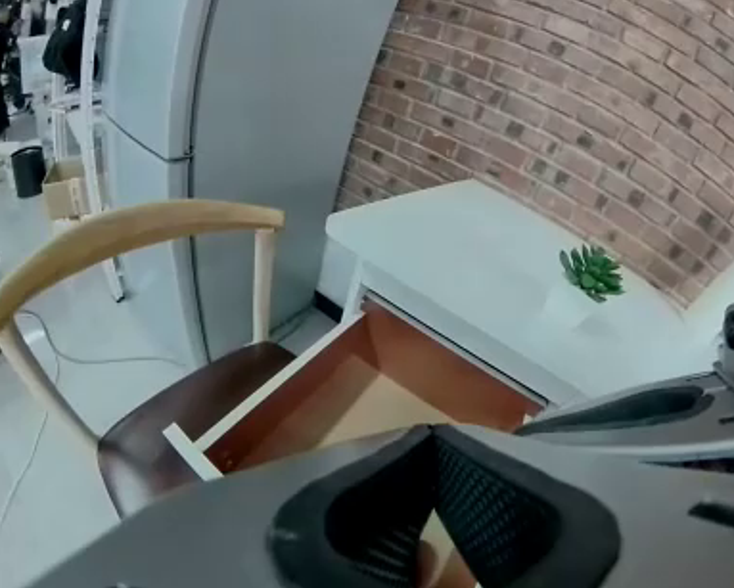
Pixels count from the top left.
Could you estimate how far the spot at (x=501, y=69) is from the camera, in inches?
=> 23.0 inches from the camera.
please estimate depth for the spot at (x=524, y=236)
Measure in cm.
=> It's 47.4 centimetres away.
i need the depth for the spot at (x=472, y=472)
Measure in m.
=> Roughly 0.076 metres from the viewpoint.
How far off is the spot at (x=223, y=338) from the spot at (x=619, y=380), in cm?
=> I get 96.5 centimetres.
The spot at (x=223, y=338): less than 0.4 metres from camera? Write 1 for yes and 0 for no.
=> 0
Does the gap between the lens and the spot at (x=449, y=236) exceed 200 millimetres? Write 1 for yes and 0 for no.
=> 1
